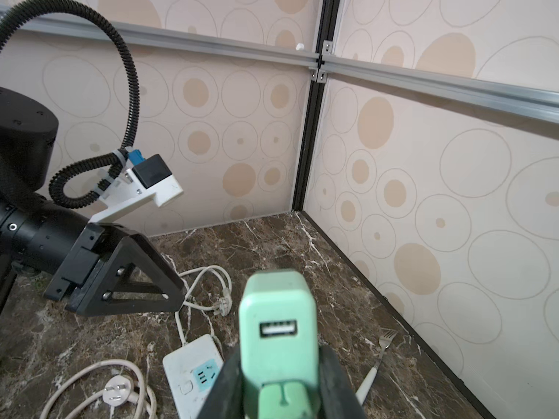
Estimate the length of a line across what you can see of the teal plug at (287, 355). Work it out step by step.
Actual size ~ 2.5 cm
Edge pixels: (241, 357), (318, 354)
Size in pixels = sqrt((318 - 241)**2 + (357 - 354)**2) = 77 px
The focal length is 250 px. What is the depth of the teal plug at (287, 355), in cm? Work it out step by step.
Distance = focal length * actual size / size in pixels = 250 * 2.5 / 77 = 8.1 cm
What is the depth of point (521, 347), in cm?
38.8
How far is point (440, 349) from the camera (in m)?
0.501
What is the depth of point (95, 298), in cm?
20.6
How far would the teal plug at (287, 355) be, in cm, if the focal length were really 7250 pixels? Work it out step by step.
Distance = focal length * actual size / size in pixels = 7250 * 2.5 / 77 = 235.4 cm
